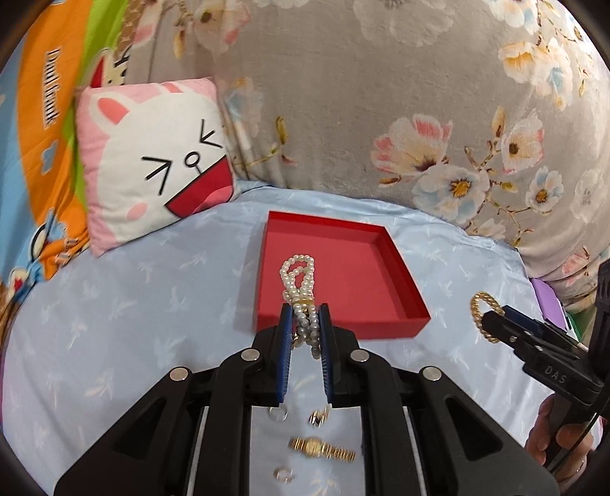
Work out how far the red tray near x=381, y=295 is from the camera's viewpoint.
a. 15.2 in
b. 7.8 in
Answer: a.
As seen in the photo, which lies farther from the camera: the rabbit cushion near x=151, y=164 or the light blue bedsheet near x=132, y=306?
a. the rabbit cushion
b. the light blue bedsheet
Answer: a.
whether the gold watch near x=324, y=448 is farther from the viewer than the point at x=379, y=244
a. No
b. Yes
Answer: a.
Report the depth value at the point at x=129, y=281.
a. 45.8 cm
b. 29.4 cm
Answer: b.
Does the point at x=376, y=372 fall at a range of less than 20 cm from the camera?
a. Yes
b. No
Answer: a.
